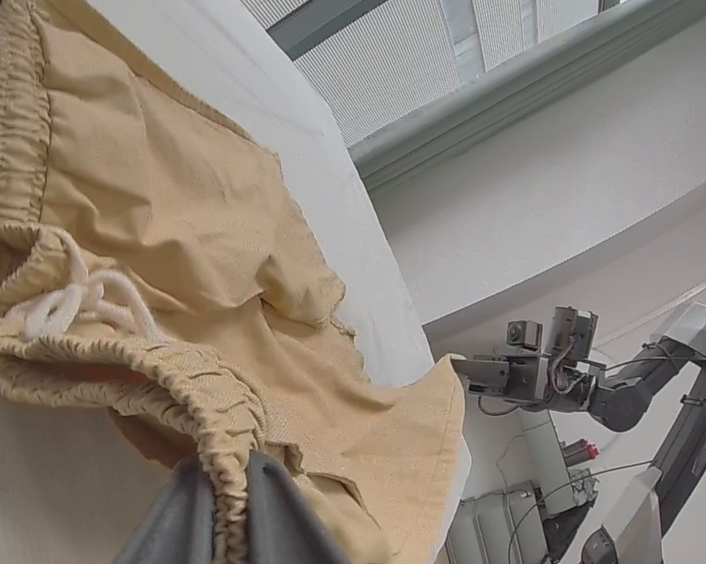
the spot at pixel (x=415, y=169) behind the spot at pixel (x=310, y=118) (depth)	4 ft
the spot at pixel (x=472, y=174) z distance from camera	7 ft
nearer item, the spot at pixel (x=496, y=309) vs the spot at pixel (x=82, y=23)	The spot at pixel (x=82, y=23)
